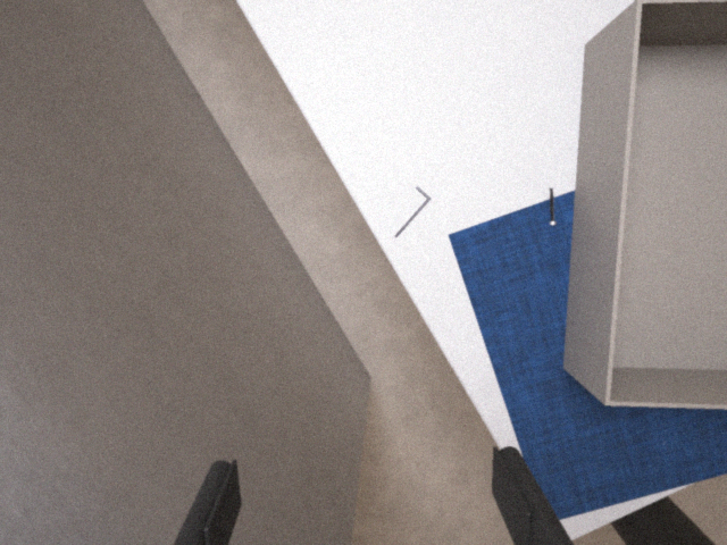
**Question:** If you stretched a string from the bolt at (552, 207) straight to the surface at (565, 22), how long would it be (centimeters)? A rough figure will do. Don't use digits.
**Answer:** Fifteen centimetres.

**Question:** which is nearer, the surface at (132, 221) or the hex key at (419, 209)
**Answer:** The hex key at (419, 209).

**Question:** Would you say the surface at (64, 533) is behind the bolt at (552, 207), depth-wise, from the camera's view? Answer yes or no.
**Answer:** No.

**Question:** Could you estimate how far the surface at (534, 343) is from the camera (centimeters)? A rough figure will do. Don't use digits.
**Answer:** Forty-one centimetres.

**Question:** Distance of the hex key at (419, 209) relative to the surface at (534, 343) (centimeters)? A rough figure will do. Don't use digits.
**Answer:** Sixteen centimetres.

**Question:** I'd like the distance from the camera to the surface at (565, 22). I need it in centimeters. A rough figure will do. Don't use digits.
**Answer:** Thirty-eight centimetres.

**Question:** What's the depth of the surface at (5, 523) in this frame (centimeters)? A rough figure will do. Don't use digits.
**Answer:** Twenty-six centimetres.

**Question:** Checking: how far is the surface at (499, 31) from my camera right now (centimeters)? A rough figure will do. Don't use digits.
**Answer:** Thirty-eight centimetres.

